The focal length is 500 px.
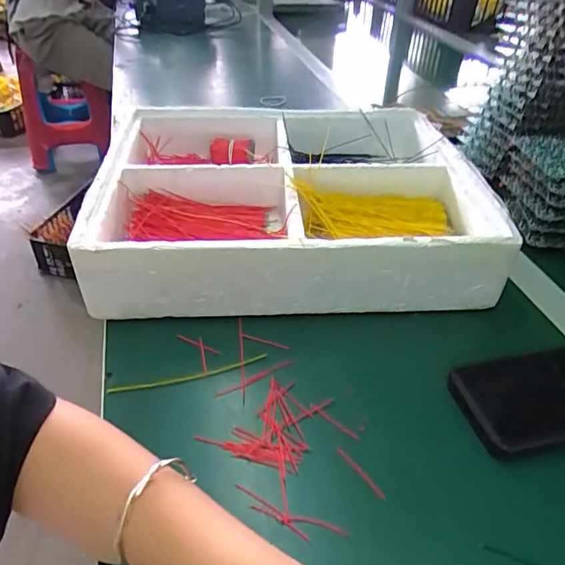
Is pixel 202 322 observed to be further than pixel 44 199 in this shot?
No

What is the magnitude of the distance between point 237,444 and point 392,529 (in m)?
0.116

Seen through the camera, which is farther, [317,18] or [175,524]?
[317,18]

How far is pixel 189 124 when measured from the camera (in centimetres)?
64.7

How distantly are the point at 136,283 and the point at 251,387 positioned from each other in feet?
0.433

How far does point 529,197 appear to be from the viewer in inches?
22.54

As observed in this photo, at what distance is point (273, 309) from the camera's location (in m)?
0.452

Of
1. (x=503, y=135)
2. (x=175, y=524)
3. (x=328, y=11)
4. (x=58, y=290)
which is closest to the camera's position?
(x=175, y=524)

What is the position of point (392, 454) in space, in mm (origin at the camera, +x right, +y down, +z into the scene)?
(76, 120, 347)

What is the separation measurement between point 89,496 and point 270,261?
0.712 feet

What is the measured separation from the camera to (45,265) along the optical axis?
178.4cm

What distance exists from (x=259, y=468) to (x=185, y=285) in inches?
6.52

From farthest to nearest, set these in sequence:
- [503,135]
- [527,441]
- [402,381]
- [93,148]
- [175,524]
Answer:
[93,148] → [503,135] → [402,381] → [527,441] → [175,524]

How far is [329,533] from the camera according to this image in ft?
1.001

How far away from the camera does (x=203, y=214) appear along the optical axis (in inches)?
20.91

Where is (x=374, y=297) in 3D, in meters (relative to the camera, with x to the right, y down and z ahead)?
(0.083, 0.013, 0.451)

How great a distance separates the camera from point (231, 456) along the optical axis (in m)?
0.346

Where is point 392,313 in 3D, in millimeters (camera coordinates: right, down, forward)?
(102, 29, 463)

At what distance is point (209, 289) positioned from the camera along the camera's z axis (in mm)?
428

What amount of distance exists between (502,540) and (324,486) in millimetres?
112

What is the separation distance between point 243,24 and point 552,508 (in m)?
1.177

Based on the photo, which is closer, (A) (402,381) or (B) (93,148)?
(A) (402,381)

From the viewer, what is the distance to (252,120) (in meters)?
0.645
